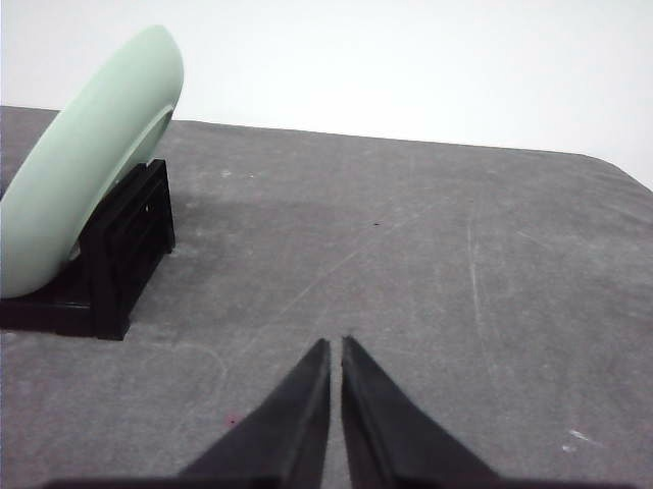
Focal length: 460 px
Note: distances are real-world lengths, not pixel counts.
The vector from point (446, 405) to point (139, 320) has a length of 20.9 cm.
In terms of distance to the camera, between point (613, 435) and point (198, 120) the larger belongs to point (198, 120).
The depth at point (210, 55) is 65.3 cm.
In camera coordinates, point (139, 320) has a depth of 31.7 cm.
distance from point (126, 463) to point (210, 55) is roughly 57.1 cm
